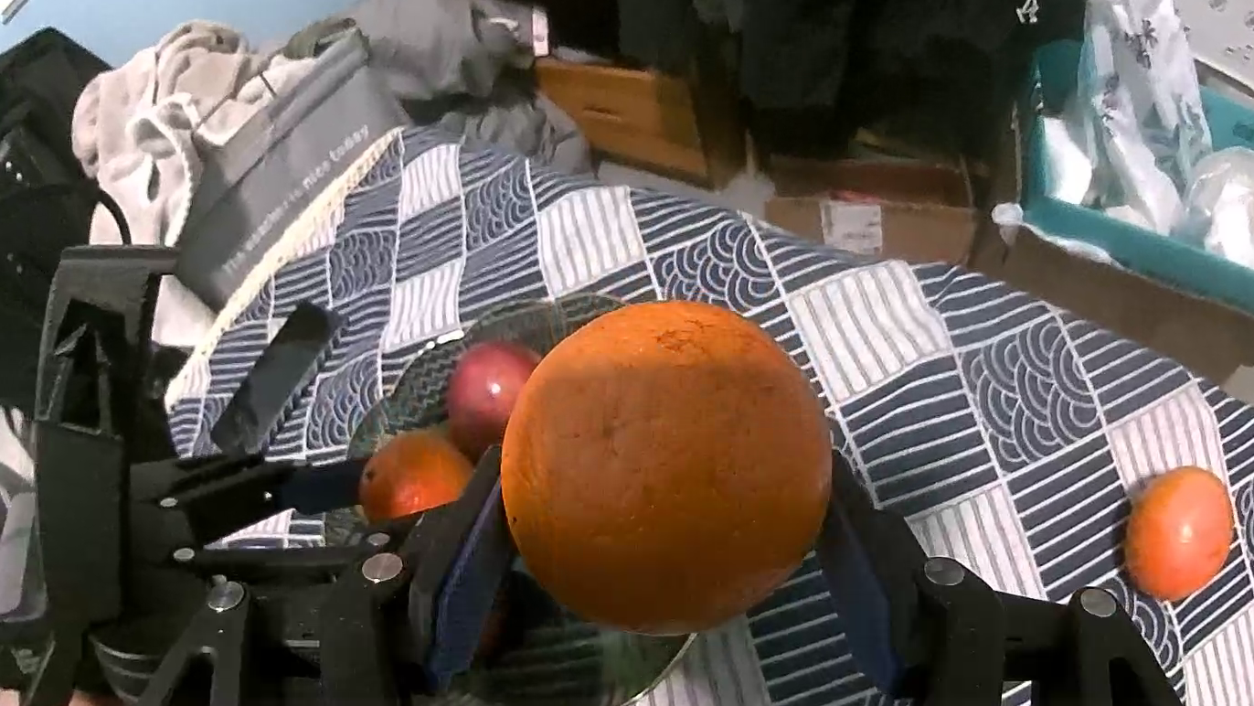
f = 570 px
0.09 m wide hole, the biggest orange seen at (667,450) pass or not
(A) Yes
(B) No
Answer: A
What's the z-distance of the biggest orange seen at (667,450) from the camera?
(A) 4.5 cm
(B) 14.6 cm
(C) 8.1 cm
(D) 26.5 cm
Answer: C
